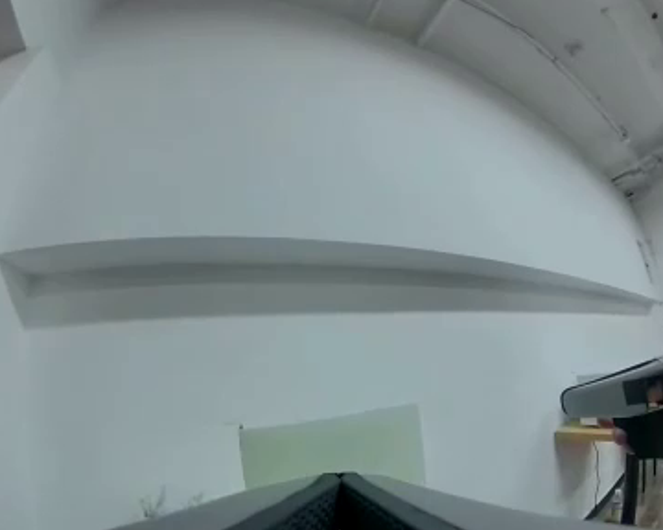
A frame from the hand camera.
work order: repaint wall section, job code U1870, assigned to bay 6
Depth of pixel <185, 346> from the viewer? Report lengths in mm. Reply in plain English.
Looking through the camera, pixel <185, 346> is about 651 mm away.
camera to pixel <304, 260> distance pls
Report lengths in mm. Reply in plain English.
The estimated depth of pixel <304, 260> from the camera is 823 mm.
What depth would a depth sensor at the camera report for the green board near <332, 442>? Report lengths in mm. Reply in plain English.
The scene depth at the green board near <332, 442> is 275 mm.
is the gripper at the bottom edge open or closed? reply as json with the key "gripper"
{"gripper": "closed"}
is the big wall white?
yes, the big wall is white.
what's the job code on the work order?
the job code is U1870.
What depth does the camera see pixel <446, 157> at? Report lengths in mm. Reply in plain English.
Pixel <446, 157> appears at a camera distance of 1106 mm.
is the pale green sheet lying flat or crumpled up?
it's lying flat.
